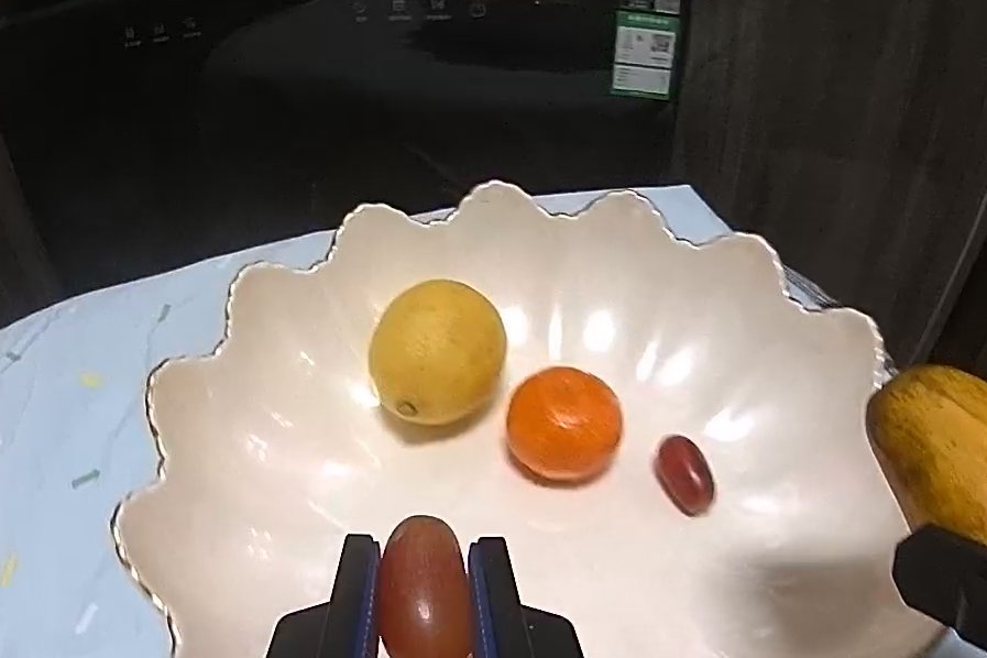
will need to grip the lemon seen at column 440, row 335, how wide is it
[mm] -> ~51 millimeters
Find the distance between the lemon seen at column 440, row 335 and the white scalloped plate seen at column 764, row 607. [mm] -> ~159 millimeters
